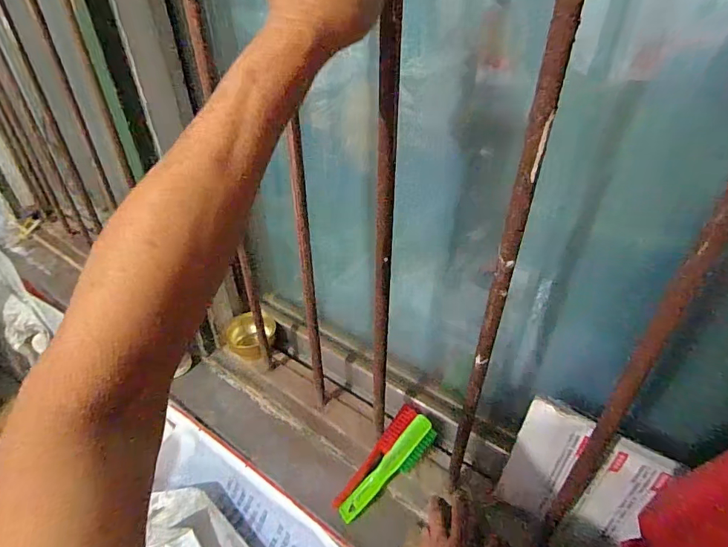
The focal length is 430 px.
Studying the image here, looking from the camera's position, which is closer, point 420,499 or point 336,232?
point 420,499

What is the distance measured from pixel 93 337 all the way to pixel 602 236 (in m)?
0.49

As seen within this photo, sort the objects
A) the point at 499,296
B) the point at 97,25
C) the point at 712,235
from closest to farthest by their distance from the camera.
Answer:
the point at 712,235 < the point at 499,296 < the point at 97,25

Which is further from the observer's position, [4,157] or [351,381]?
[4,157]

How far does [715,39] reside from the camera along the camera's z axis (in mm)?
334

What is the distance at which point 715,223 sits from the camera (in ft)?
0.89

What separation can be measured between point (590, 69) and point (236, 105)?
36.2 centimetres

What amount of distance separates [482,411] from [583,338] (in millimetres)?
200

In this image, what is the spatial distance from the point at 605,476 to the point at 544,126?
0.42m

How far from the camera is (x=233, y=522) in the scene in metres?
0.76

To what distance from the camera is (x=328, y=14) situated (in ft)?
0.76

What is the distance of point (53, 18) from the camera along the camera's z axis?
27.34 inches

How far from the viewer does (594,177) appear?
457 millimetres

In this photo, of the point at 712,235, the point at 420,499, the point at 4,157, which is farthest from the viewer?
the point at 4,157

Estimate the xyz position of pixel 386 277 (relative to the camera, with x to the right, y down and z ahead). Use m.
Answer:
(0.026, 0.005, 0.495)

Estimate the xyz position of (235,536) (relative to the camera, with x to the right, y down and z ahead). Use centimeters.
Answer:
(-21.2, 43.2, 70.3)

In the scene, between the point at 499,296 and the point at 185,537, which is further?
the point at 185,537

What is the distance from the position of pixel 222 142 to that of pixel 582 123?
0.39 metres

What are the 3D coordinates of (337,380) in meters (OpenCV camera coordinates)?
(-0.049, 0.200, 0.797)

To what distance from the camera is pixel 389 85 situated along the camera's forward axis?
0.36 m

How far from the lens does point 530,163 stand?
0.32m

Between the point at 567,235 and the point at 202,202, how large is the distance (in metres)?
0.44

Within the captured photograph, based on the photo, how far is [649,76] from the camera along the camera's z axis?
1.249 feet
